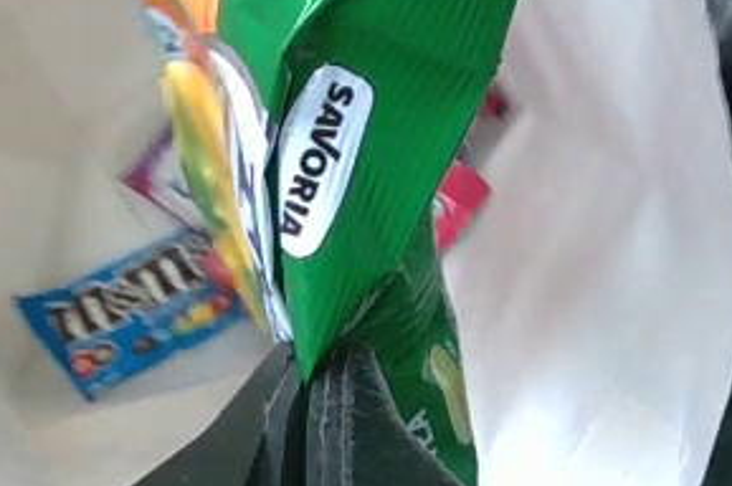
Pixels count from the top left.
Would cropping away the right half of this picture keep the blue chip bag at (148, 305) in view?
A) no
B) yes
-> B)
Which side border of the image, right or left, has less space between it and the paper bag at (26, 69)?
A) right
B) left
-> B)
